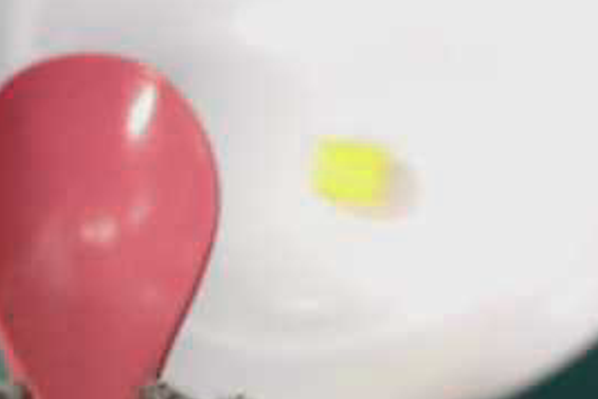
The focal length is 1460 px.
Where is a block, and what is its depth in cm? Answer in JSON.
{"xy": [350, 173], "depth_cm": 32.8}
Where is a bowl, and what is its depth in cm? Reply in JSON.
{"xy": [570, 14], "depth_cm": 31.7}
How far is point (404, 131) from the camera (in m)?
0.34
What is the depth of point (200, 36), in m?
0.35
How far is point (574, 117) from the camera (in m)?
0.32
